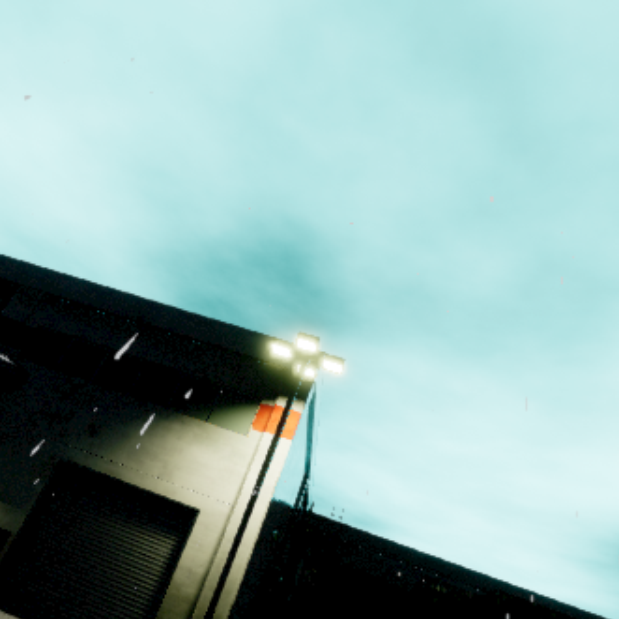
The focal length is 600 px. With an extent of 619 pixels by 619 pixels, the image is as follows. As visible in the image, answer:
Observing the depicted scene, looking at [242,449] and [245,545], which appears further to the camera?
[242,449]

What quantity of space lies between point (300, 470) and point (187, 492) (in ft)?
30.6

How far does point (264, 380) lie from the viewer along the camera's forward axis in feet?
68.9

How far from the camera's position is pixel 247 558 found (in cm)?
1762

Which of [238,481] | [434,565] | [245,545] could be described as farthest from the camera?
[434,565]

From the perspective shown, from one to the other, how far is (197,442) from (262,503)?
305 centimetres

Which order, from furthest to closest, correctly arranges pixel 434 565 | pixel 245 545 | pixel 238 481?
pixel 434 565 > pixel 238 481 > pixel 245 545

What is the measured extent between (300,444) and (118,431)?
759cm

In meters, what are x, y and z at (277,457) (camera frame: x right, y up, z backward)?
(-1.11, -4.91, -19.32)

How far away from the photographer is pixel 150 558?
18.0m

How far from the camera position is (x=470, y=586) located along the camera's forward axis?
37.7m

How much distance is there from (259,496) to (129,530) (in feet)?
13.7

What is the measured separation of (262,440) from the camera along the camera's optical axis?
19604mm

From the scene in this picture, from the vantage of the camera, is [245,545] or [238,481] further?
[238,481]

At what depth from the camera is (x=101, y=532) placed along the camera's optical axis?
60.2ft

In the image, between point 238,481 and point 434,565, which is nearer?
point 238,481

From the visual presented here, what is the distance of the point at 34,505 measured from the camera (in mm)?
18394

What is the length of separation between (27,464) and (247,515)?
7922mm

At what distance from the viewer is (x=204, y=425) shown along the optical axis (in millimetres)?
20037

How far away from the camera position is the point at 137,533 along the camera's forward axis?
18.4 m

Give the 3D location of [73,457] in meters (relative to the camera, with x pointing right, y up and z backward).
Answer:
(-7.82, -4.99, -19.31)

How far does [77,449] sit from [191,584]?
5.80 meters

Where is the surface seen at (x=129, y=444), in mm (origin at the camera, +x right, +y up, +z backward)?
(-6040, -4610, -19604)
